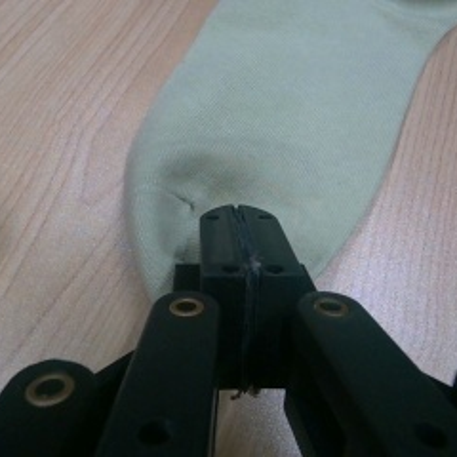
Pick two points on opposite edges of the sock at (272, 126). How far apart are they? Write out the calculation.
True size ≈ 7.8 cm
Opposite edges: (173, 74), (380, 184)
Size in the image = sqrt((380 - 173)^2 + (184 - 74)^2) = 234 px
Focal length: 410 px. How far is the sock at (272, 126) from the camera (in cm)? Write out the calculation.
Distance = focal length * true size / size in the image = 410 * 7.8 / 234 = 13.7 cm
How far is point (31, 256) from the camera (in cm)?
11.4
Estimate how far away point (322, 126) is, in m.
0.134
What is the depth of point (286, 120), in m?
0.134
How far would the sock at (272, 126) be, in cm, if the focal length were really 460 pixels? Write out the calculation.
Distance = focal length * true size / size in the image = 460 * 7.8 / 234 = 15.3 cm
